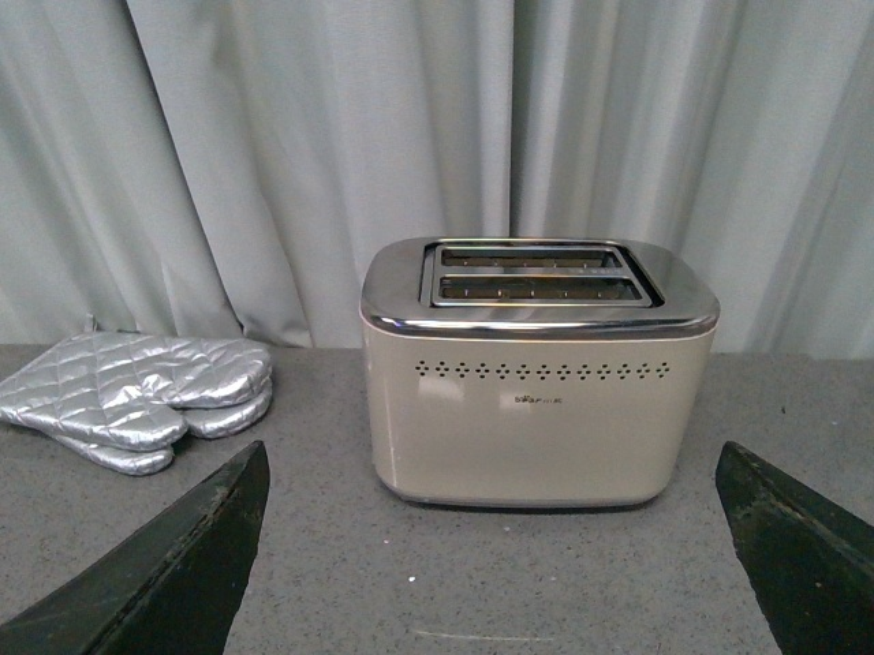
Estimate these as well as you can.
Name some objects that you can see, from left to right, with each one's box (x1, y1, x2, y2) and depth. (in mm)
1. white curtain: [0, 0, 874, 358], 530 mm
2. silver oven mitt: [0, 332, 272, 475], 507 mm
3. cream toaster: [361, 237, 720, 508], 355 mm

